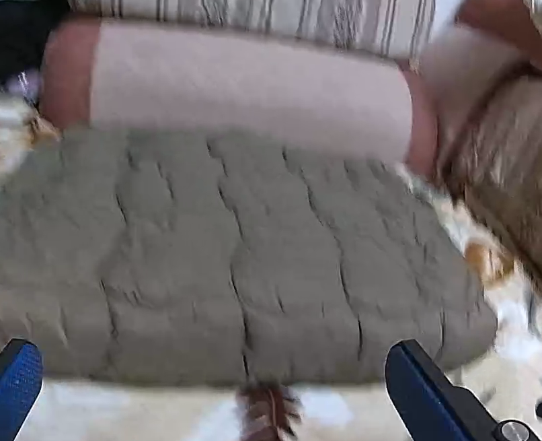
From the lens, pixel (408, 297) is about 36.7cm away.
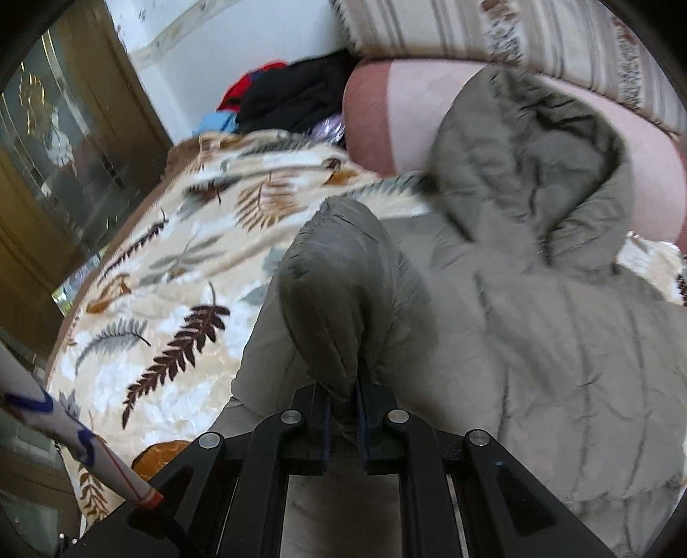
From the lens, pixel (218, 283) is about 30.9cm away.
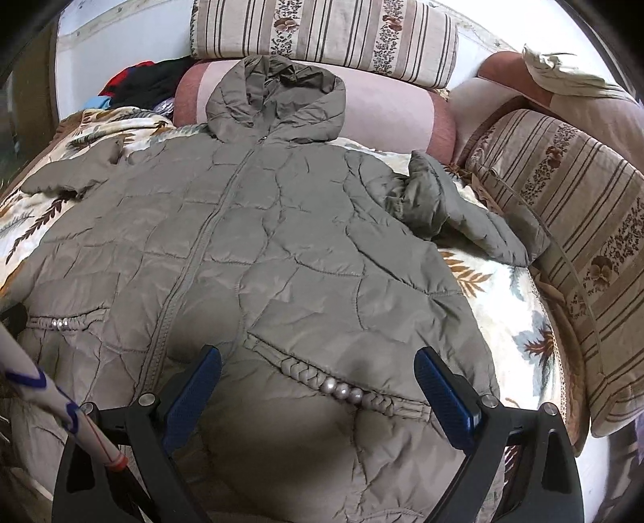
From the lens, pixel (192, 408) is about 7.4cm away.
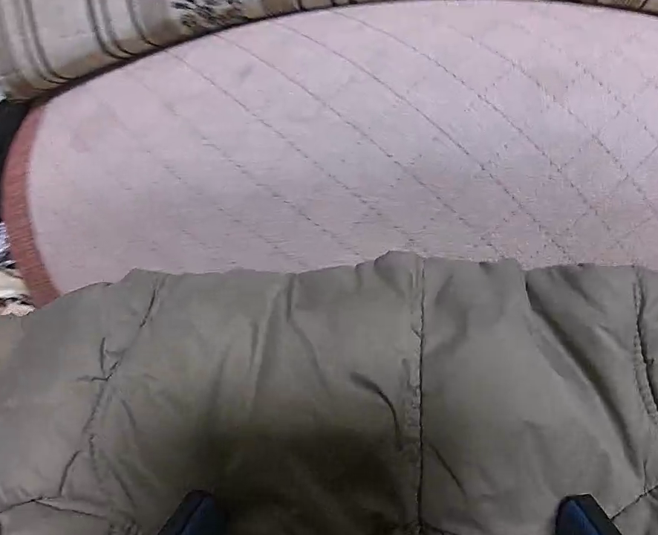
From the lens, pixel (425, 219) is about 29.6cm away.
